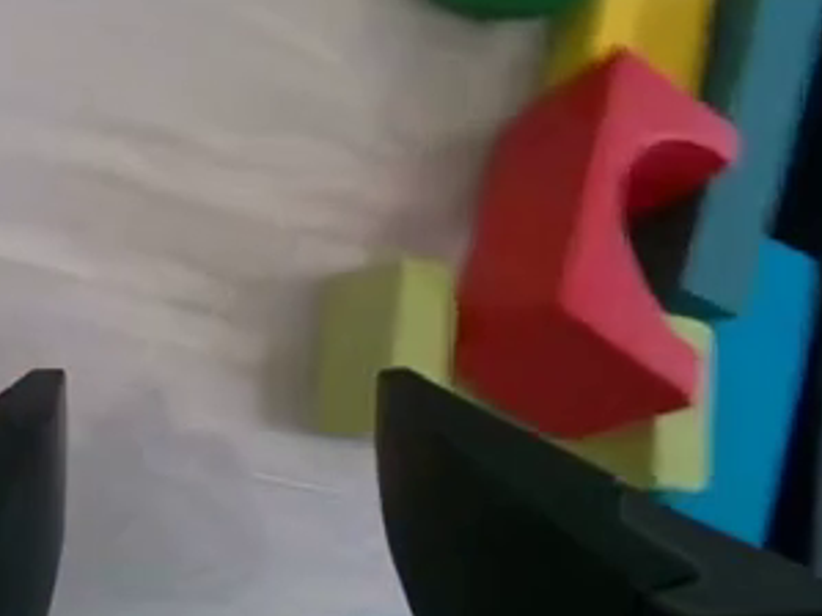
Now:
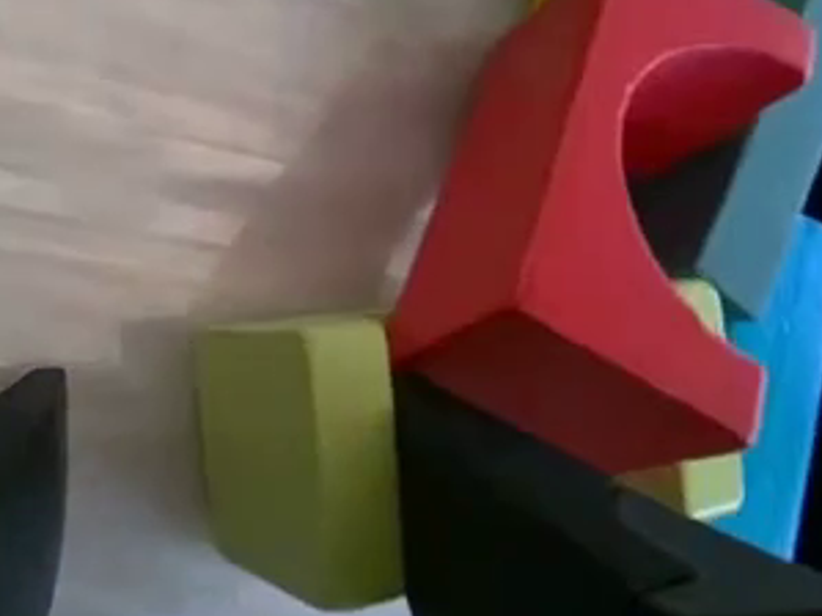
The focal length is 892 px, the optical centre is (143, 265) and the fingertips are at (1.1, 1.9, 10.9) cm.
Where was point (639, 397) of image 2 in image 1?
[624, 365]
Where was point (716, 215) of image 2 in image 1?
[688, 248]
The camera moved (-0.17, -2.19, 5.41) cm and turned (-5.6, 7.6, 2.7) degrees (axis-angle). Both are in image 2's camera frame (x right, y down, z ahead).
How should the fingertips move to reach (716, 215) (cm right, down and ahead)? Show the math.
Match in image 1: (688, 248)
Lens distortion: small
Without the rotation = (688, 248) rotated by (5.6, -7.6, -2.7) degrees = (537, 143)
Shift in x = 537 - 716 = -179 px
Pixels from centre = 537 - 143 = 394 px
Depth = (focal length * move right - pixels from centre * move ahead) / shift = (892 * (-0.17) - 394 * 5.41) / (-179) = (-151.64 - 2131.54) / (-179) = -2283.18 / (-179) = 12.8 cm
Right of the camera = (x - centre x) * depth / focal length = (716 - 143) * 12.8 / 892 = 8.2 cm
Down from the camera = (y - centre y) * depth / focal length = (215 - 265) * 12.8 / 892 = -0.7 cm
Offset = (right, down, depth) - fingertips = (8.2, -0.7, 12.8) - (1.1, 1.9, 10.9) = (7.1, -2.6, 1.9) cm
Is that point where the fingertips would close? no
